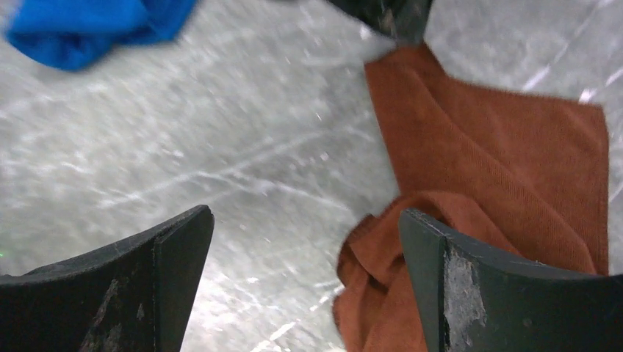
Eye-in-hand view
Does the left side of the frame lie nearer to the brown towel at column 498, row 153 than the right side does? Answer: no
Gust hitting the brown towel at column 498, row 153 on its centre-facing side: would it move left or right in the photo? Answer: right
